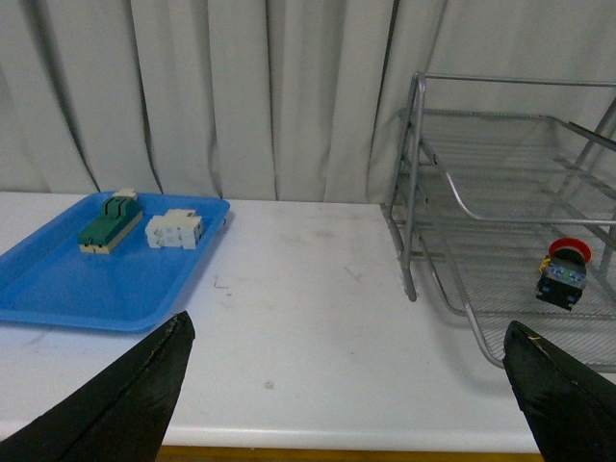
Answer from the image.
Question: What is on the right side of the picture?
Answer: A metal wire rack

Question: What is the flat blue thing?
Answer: A shallow tray

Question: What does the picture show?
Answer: A white surface with a blue tray holding a green object and a white object on the left, a metal rack with a black and red item on the right, a pale curtain behind, and dark gripper fingers in front.

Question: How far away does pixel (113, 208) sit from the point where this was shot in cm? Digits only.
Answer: 60.1

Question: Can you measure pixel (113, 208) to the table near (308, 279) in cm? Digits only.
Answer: 33.1

